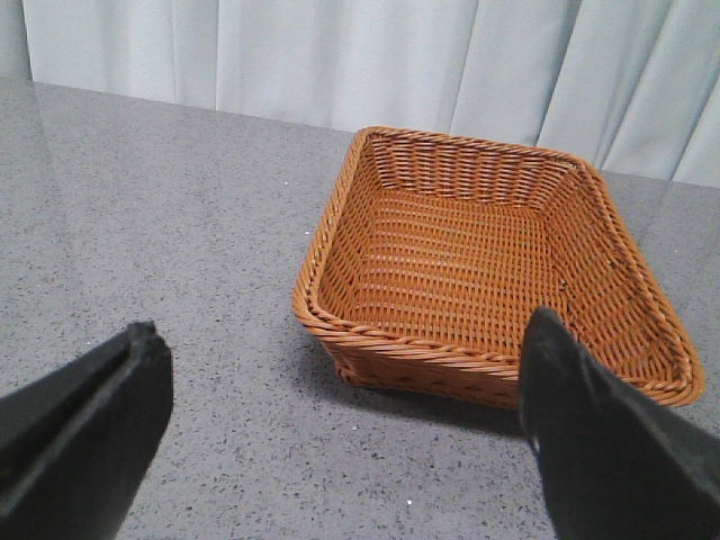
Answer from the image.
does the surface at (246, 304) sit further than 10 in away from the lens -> Yes
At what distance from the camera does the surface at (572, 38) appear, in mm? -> I'd estimate 649 mm.
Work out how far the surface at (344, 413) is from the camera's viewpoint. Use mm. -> Close to 343 mm.
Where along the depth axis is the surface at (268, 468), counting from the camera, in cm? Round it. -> That's 30 cm.
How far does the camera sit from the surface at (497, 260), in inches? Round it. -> 19 in or so.
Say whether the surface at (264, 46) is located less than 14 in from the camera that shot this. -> No
